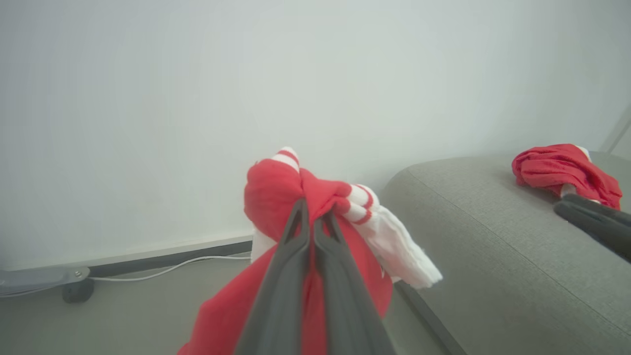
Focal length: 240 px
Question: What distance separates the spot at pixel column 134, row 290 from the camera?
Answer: 58.4 cm.

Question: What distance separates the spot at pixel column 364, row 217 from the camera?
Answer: 10.5 cm.

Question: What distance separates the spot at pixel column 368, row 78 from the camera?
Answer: 58.3 cm.

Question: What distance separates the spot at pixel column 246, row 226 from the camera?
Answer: 70.3 cm.

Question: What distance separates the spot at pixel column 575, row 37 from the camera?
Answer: 73.1 cm.

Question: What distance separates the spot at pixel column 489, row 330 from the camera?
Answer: 38.8 cm.

